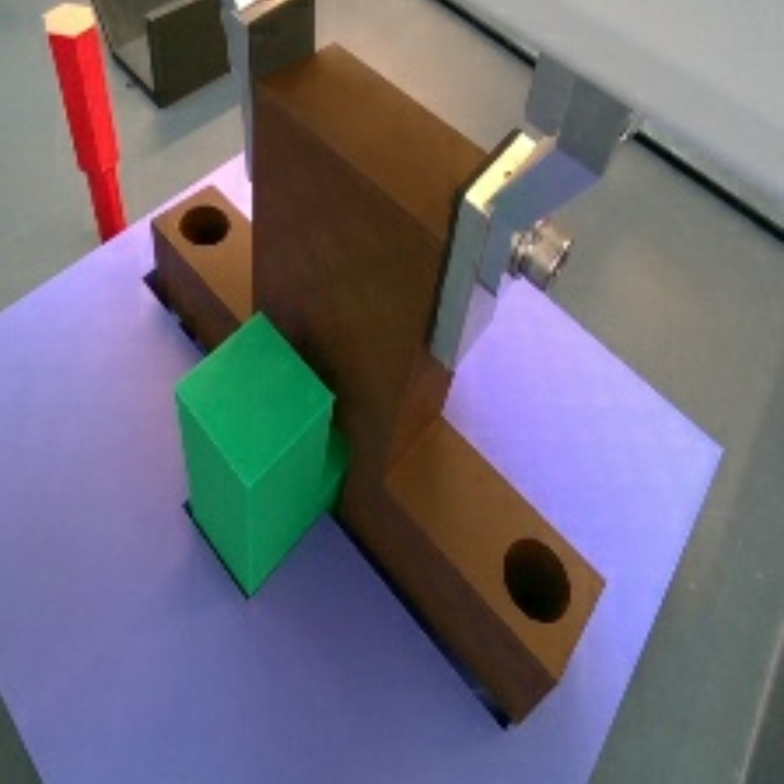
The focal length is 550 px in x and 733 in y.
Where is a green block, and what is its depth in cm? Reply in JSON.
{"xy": [264, 463], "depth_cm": 13.5}
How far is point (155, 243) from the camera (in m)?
0.227
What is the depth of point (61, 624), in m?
0.163
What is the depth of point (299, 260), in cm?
15.9
